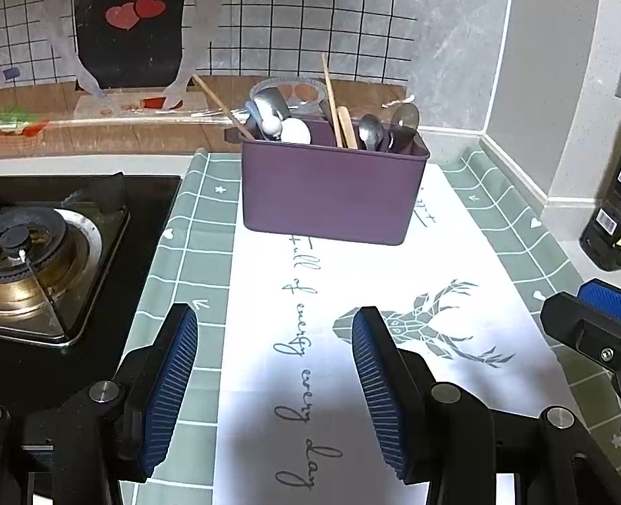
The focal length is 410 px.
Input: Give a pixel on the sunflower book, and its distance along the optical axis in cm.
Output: Not in the image
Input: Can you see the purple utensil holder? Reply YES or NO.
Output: YES
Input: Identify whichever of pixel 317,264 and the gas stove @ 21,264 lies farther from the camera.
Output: pixel 317,264
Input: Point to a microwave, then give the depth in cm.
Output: Not found
